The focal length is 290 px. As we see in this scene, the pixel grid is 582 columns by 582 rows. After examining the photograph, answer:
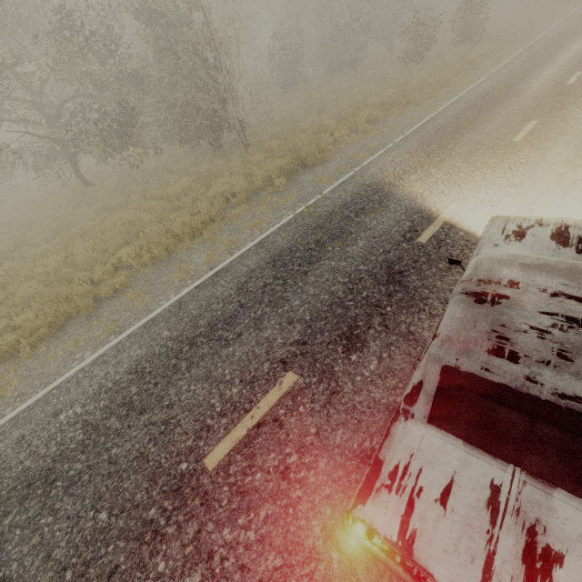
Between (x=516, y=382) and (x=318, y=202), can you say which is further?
(x=318, y=202)

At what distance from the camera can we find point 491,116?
9242 mm

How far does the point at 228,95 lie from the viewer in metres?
13.6

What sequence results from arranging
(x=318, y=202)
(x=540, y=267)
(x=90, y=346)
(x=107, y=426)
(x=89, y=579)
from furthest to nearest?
(x=318, y=202)
(x=90, y=346)
(x=107, y=426)
(x=89, y=579)
(x=540, y=267)

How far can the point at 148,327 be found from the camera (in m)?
5.80

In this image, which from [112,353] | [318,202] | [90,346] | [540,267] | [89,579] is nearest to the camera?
[540,267]

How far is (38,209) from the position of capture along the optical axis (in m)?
16.5

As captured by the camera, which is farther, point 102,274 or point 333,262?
point 102,274

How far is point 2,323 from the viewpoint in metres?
7.31

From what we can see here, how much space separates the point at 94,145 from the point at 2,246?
578 cm

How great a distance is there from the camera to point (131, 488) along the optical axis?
11.2 ft

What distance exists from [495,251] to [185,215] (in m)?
7.78

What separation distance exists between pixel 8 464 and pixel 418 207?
8.40m

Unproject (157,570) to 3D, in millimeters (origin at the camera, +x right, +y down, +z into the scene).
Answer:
(-1275, 2676, 2785)

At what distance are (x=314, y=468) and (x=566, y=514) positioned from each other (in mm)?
2031

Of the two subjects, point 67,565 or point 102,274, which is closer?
point 67,565

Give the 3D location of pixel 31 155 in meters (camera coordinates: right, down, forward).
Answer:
(-15.82, -8.29, 17.73)

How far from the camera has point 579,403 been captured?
1803mm

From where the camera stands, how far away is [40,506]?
3.55 m

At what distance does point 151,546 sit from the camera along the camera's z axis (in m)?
2.94

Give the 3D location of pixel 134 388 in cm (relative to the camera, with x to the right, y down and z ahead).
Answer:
(-249, 155, 462)

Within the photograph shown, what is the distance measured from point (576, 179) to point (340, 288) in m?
5.28

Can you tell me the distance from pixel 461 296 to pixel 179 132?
19137mm
